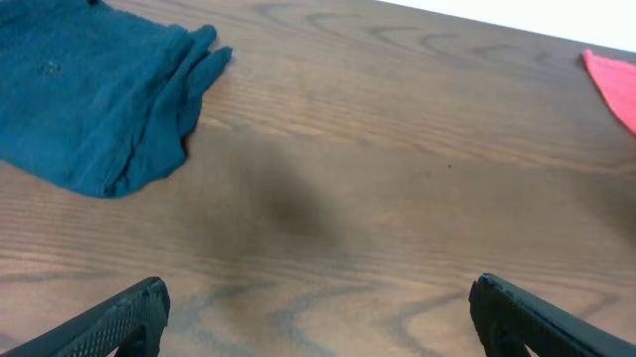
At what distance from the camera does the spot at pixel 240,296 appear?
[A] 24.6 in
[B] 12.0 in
[B]
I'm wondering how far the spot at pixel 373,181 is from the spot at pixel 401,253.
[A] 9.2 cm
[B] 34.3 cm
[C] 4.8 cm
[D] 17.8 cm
[A]
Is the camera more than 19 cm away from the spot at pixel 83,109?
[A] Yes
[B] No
[A]
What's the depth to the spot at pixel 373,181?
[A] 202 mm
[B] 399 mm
[B]
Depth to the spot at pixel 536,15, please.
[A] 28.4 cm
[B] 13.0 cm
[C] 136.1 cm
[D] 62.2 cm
[D]
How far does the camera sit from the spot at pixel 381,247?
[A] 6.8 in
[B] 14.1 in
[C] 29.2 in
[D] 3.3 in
[B]
